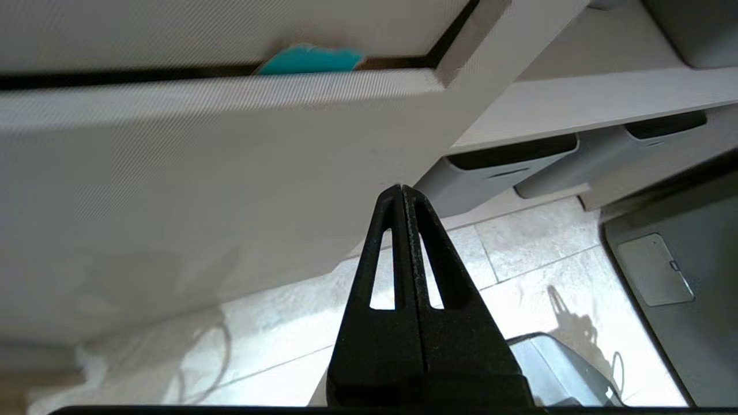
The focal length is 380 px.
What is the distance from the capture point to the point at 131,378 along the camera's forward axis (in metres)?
0.57

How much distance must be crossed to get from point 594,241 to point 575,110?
666 mm

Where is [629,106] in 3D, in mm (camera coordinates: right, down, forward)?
(345, -140, 495)

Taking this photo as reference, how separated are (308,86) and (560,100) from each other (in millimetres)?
383

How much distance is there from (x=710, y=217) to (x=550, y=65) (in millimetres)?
579

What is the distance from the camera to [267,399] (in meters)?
0.62

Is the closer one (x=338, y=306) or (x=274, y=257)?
(x=274, y=257)

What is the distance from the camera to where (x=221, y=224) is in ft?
0.92

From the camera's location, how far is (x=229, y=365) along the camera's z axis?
618mm

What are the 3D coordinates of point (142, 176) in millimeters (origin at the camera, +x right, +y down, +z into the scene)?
(-114, -18, 186)

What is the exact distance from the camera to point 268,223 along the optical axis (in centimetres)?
31.4

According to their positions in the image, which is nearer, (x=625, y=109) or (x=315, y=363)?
(x=625, y=109)

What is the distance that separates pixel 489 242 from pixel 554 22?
0.73 metres

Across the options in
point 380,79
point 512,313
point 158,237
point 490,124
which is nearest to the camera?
point 380,79

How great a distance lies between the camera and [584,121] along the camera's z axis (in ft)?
1.49

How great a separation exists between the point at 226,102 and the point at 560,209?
100.5 centimetres

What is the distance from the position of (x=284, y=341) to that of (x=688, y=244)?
2.844ft

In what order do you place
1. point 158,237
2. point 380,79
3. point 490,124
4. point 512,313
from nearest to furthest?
point 380,79, point 158,237, point 490,124, point 512,313

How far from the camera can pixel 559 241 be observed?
95.1 centimetres

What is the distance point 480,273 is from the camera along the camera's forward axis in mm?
847

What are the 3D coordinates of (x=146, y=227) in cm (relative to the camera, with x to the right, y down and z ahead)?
(-14.6, 1.1, 24.2)

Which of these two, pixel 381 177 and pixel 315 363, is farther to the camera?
pixel 315 363

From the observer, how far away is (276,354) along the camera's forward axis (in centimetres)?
64.6
